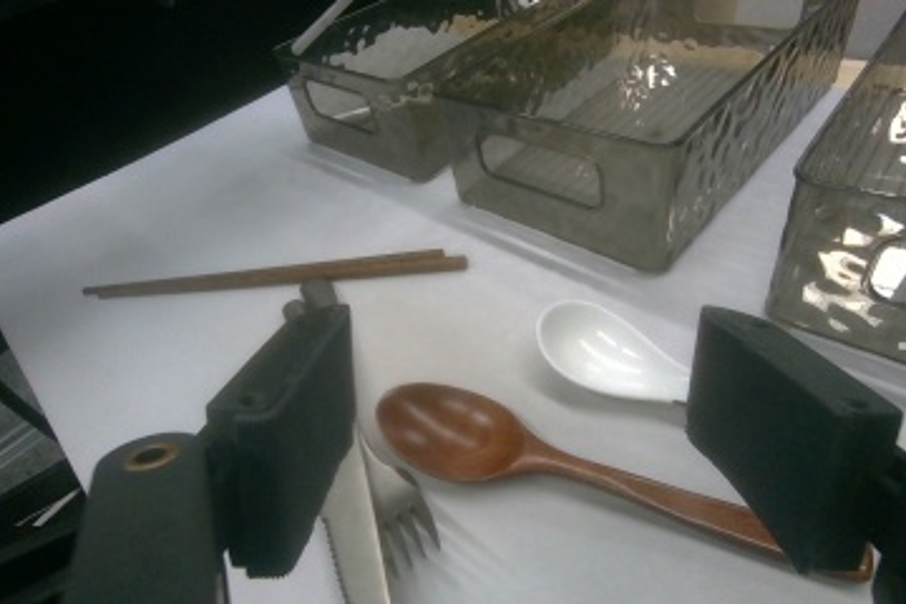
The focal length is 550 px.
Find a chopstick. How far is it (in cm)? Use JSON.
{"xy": [426, 260], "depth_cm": 32.6}
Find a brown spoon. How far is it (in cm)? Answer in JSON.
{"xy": [456, 434], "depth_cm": 21.9}
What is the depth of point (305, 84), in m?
0.414
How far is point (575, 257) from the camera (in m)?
0.309
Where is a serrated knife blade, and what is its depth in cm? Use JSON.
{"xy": [348, 517], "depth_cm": 20.2}
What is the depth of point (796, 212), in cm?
21.2
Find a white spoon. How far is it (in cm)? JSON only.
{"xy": [597, 351], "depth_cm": 24.4}
